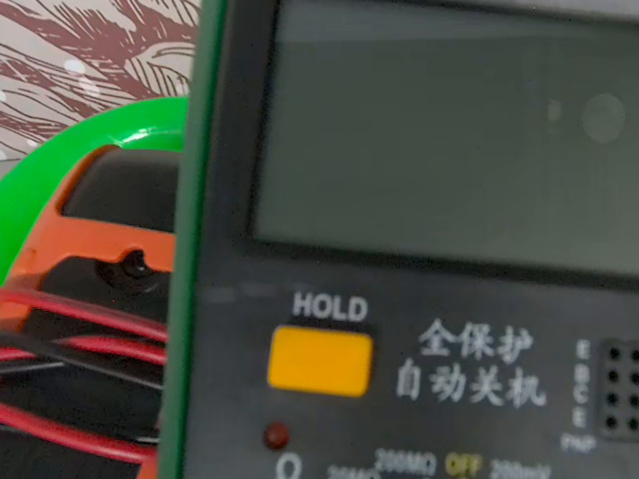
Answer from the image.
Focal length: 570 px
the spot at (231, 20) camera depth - 8.5 cm.
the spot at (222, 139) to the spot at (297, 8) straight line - 2.0 cm.
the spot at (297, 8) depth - 8.4 cm.
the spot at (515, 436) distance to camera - 7.1 cm.
